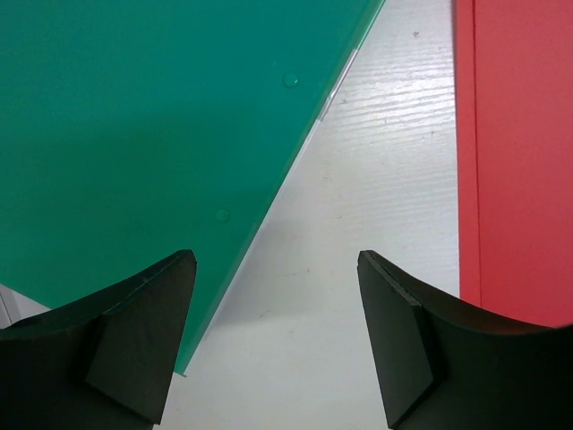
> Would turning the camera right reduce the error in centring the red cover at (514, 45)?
yes
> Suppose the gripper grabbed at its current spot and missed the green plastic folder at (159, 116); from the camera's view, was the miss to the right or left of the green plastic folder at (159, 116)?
right
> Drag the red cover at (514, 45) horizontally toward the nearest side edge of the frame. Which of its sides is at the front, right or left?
right
